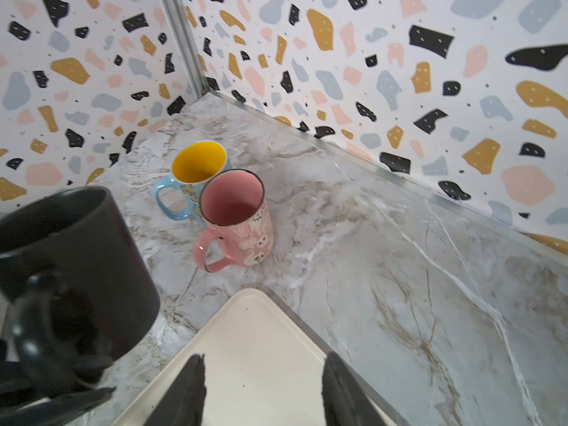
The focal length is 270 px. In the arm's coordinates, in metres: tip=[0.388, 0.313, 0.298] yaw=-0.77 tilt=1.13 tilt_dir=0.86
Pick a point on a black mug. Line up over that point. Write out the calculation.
Black mug: at (57, 255)
Spot straight below the gripper: (296, 417)
Gap right in the image ≈ -0.116 m
Gap up in the image ≈ 0.059 m
Image right, in the arm's axes = (cos(yaw), sin(yaw)) = (cos(-0.77), sin(-0.77)) = (0.718, -0.696)
Image up, in the arm's axes = (-sin(yaw), cos(yaw)) = (0.696, 0.718)
Move = gap right · image right + gap up · image up = -0.116 · (0.718, -0.696) + 0.059 · (0.696, 0.718) = (-0.042, 0.123) m
Goal = tip + move = (0.388, 0.313) + (-0.042, 0.123) = (0.346, 0.436) m
Length of the move = √((-0.042)² + 0.123²) = 0.130 m
Lined up before moving (within 0.02 m)? 0.130 ≥ 0.02, so no
